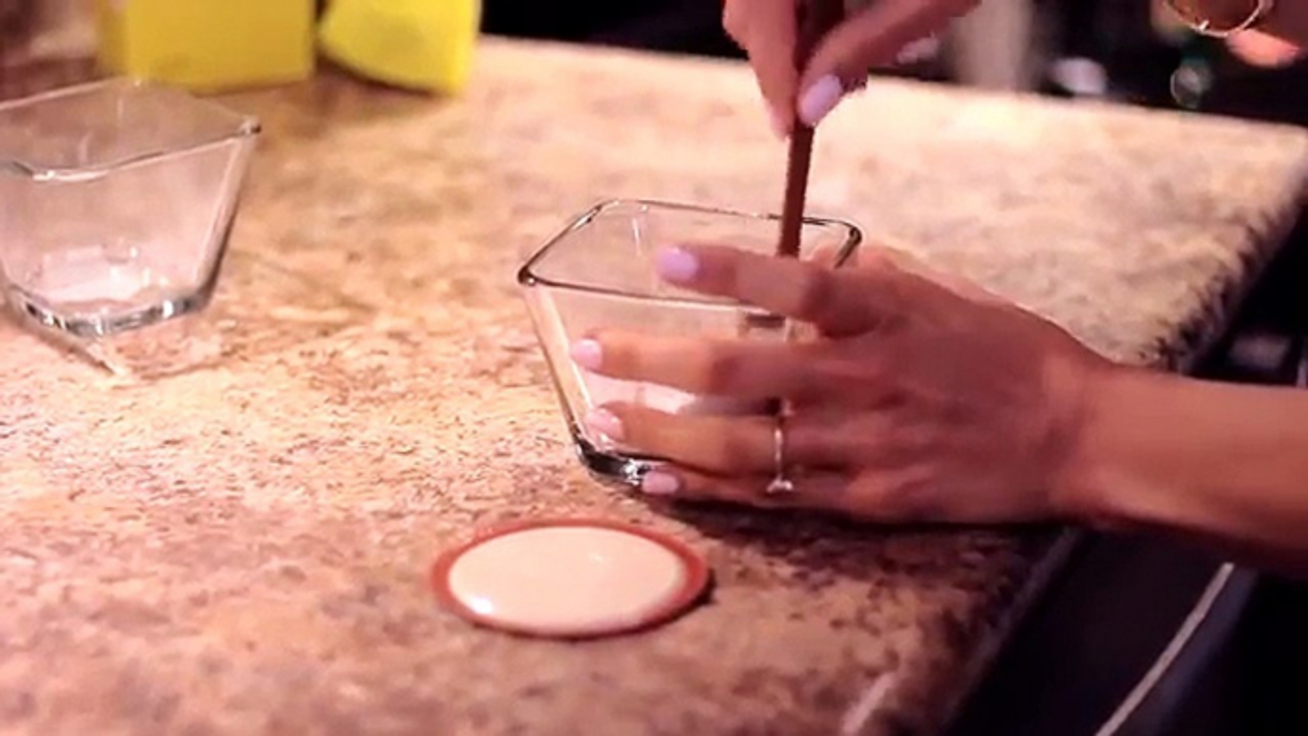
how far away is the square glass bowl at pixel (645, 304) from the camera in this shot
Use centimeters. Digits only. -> 90.6
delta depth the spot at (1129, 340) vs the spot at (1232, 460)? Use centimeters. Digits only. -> 15.6
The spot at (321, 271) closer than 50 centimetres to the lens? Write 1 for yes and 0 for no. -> 0
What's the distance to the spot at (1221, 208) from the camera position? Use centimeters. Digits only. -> 118.2
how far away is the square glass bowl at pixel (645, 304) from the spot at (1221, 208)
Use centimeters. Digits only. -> 36.0
